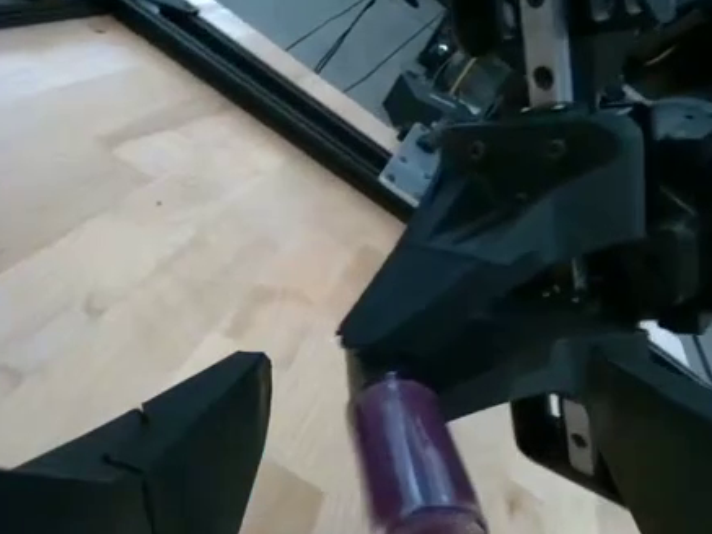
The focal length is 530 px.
Quick one: depth of the purple nail polish bottle at (414, 466)? Give it in m. Roughly is fine. Reply in plain English.
Answer: From the lens, the purple nail polish bottle at (414, 466) is about 0.08 m away.
The spot at (118, 83) from the spot at (452, 448), distance? Give it in m. Roughly is fine. Reply in plain English.
Answer: The spot at (118, 83) and the spot at (452, 448) are 0.41 m apart.
Quick one: depth of the spot at (424, 305)? Give it in m. Roughly is fine. Reply in plain English.
Answer: The spot at (424, 305) is at a depth of 0.11 m.
